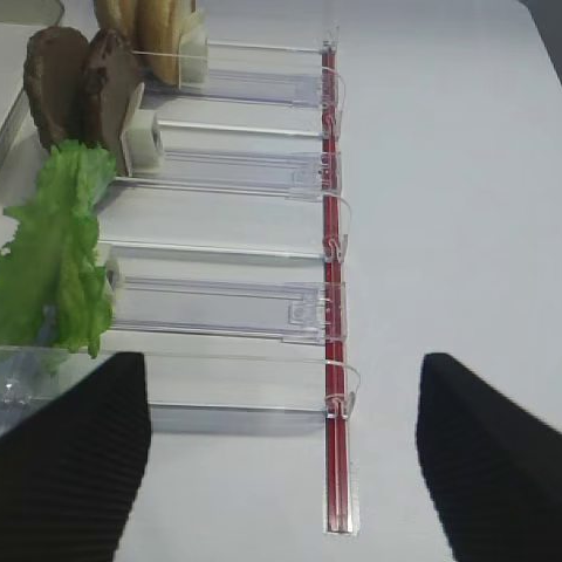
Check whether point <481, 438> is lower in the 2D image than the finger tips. yes
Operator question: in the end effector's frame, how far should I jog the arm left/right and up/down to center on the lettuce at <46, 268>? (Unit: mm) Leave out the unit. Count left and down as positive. [109, 31]
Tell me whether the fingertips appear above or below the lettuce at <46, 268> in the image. below
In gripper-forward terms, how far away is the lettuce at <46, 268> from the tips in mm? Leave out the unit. 139
